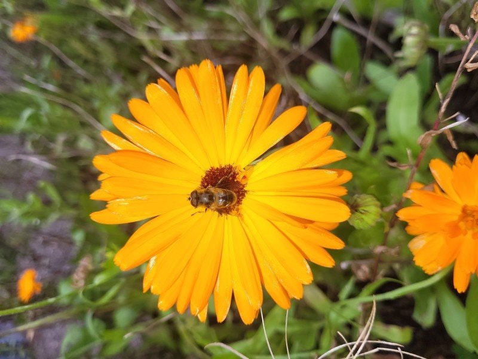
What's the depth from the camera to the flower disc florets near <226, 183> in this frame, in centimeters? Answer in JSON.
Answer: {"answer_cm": 15}
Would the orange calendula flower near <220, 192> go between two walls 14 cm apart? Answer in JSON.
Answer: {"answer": true}
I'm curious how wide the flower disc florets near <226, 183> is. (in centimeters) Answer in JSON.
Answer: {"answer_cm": 1}
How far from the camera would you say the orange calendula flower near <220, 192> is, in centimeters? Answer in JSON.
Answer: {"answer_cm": 14}
